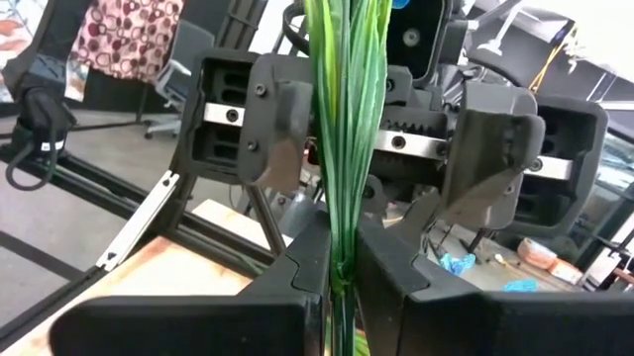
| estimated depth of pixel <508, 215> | 12 centimetres. |
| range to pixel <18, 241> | 138 centimetres. |
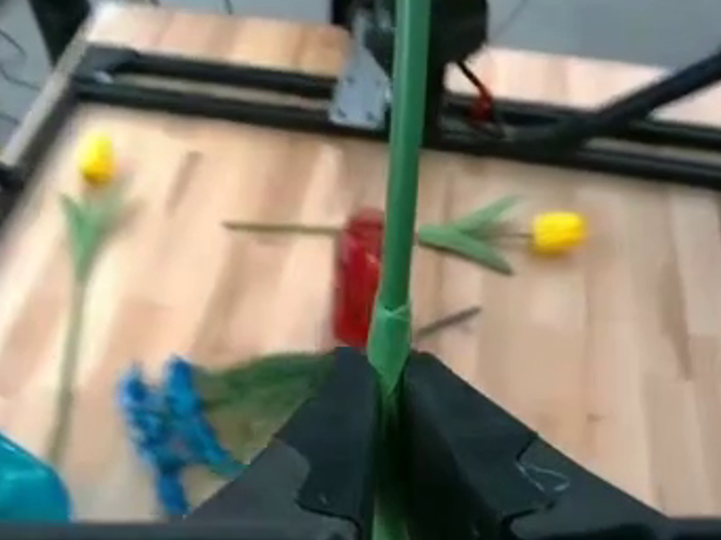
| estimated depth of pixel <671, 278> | 63 centimetres. |
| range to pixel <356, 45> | 75 centimetres. |
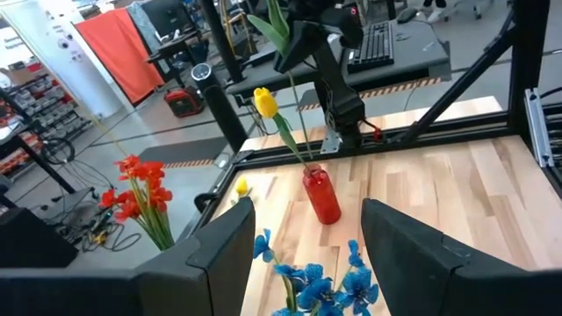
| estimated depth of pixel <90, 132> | 520 centimetres. |
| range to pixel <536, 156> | 54 centimetres. |
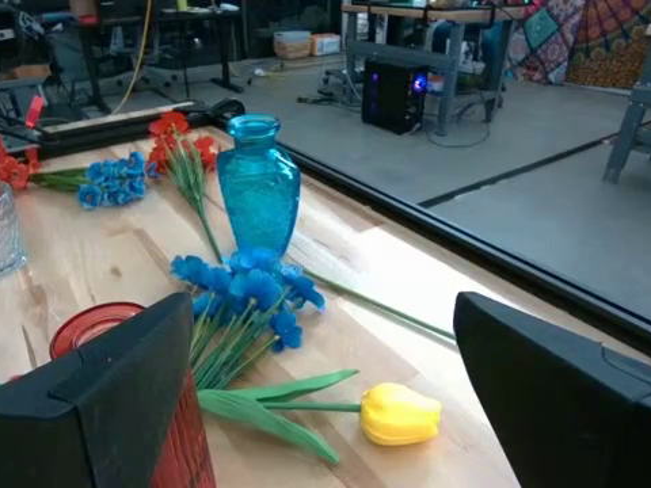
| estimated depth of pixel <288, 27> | 533 centimetres. |
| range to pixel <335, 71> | 426 centimetres. |
